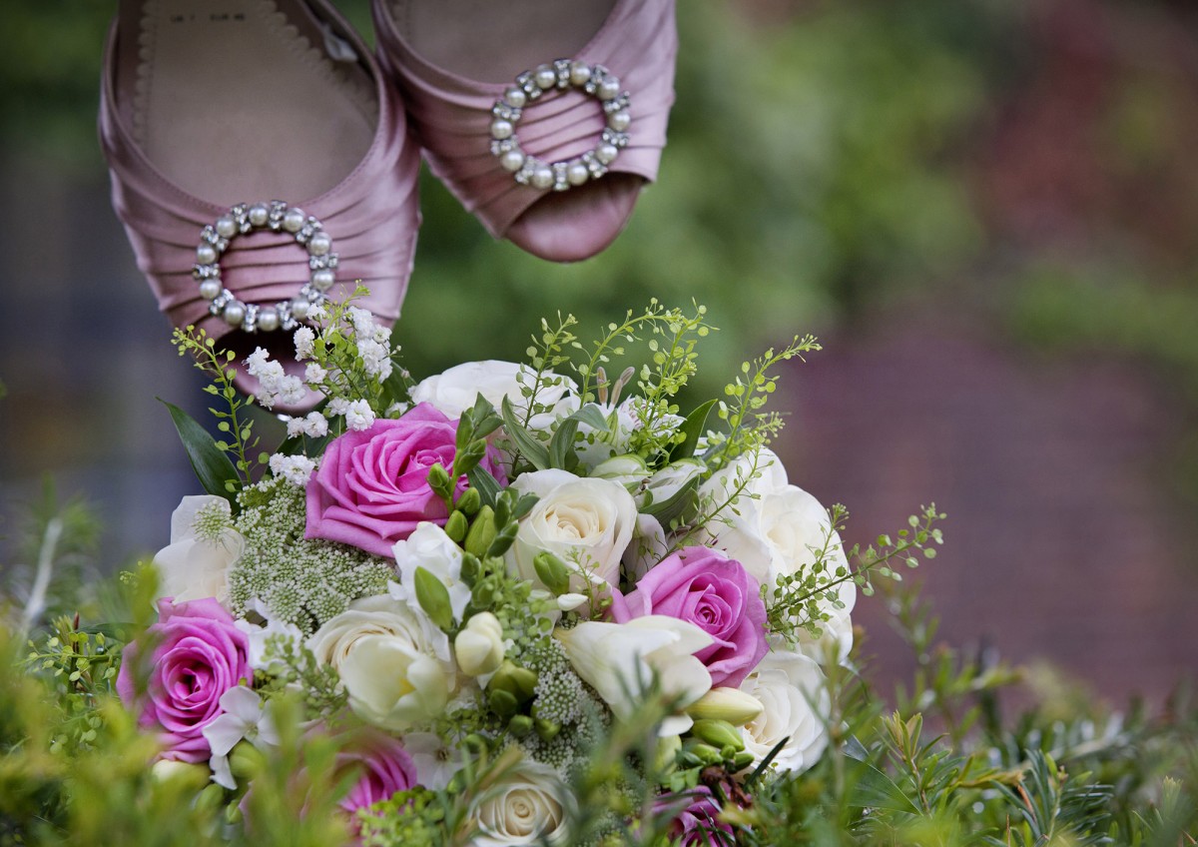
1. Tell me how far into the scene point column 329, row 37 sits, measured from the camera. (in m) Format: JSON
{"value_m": 0.596}
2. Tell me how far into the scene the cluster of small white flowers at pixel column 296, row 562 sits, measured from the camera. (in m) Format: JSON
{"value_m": 0.460}
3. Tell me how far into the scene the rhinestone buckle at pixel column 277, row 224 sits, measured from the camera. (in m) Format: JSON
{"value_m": 0.567}
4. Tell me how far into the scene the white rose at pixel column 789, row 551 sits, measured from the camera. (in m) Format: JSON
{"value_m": 0.494}
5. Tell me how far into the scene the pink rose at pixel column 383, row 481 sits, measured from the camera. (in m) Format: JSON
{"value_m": 0.459}
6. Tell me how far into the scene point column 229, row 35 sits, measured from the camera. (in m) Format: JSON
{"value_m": 0.596}
